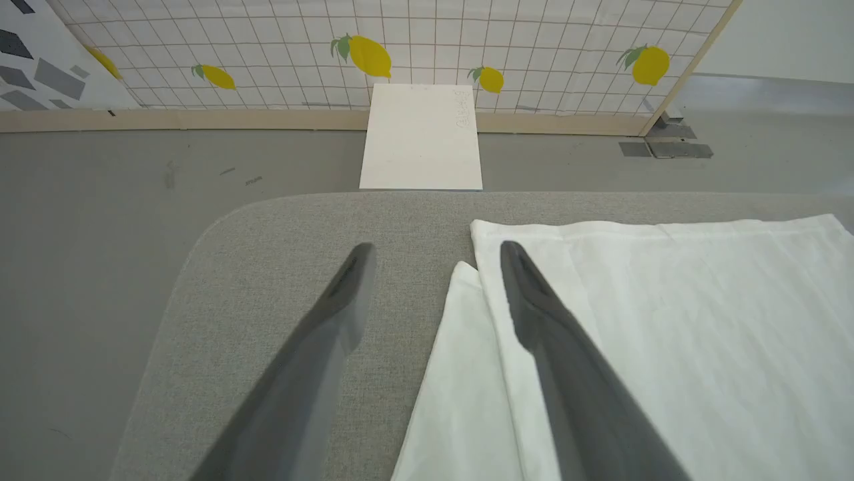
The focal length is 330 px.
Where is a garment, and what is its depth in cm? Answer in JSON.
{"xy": [668, 320], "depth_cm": 24.1}
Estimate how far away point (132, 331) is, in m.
0.599
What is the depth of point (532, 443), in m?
0.200
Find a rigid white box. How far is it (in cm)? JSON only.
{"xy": [421, 133], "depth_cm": 65.7}
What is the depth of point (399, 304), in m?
0.254
